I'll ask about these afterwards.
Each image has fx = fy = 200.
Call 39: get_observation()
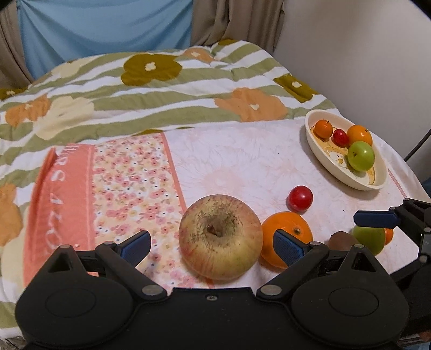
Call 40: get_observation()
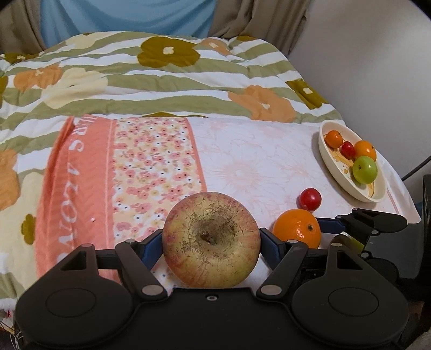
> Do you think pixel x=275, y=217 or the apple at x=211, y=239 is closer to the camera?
The apple at x=211, y=239.
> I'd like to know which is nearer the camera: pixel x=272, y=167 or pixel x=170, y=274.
Pixel x=170, y=274.
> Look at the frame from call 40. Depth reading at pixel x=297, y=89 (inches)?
Roughly 34.8 inches.
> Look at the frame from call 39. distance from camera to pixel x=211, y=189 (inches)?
Roughly 9.6 inches.
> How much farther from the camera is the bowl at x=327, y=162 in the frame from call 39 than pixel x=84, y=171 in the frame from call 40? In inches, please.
2.7 inches.
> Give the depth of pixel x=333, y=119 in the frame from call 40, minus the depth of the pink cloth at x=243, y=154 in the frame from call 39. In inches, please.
17.8 inches.
